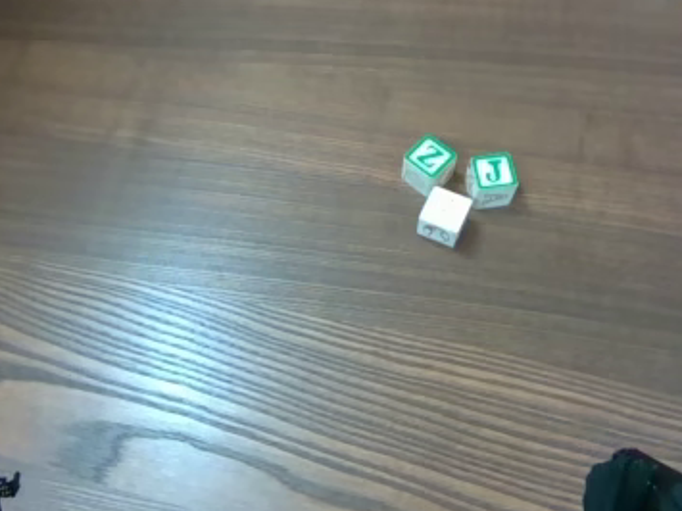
Point (294, 344) or point (33, 152), farther from camera? -> point (33, 152)
From point (358, 173), how far is point (294, 344)? Measure in centimetres. No need to be exact. -> 15 centimetres
Which lies at a shorter distance from the camera: point (633, 275) or point (375, 60)? -> point (633, 275)
What distance separates point (358, 173) from the camera? Measure in centimetres. No need to be exact. -> 51 centimetres
Roughly how far is point (206, 120) from point (633, 275) in the actual scene? Measure in centimetres. No need to be exact. -> 36 centimetres
Estimate depth: point (337, 152). Measure in centimetres. No need to be exact. -> 52 centimetres
distance camera point (206, 120)
Measure in centimetres. No need to be exact. -> 54 centimetres
